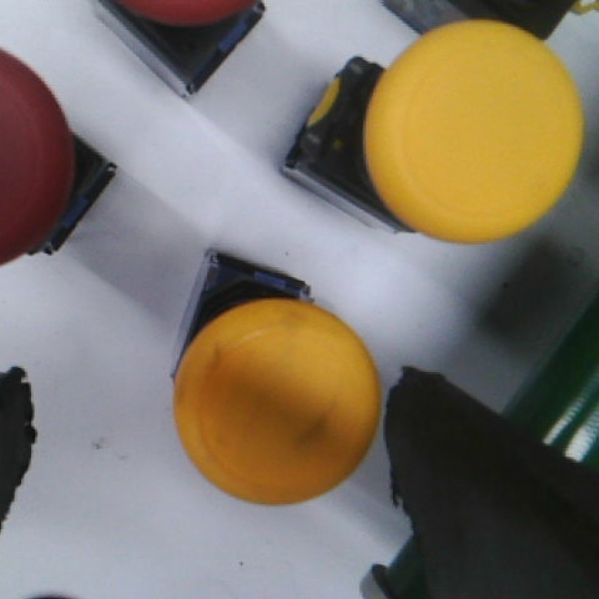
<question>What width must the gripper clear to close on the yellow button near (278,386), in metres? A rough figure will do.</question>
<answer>roughly 0.04 metres</answer>
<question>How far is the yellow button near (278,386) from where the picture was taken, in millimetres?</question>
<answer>roughly 112 millimetres</answer>
